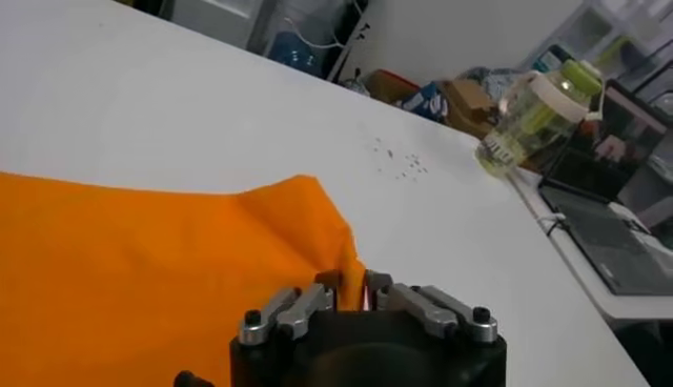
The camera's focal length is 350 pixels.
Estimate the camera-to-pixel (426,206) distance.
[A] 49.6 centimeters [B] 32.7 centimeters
A

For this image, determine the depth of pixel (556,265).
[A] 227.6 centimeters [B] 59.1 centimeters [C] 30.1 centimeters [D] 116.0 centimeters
B

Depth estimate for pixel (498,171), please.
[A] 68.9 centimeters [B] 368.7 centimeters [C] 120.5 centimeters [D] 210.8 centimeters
A

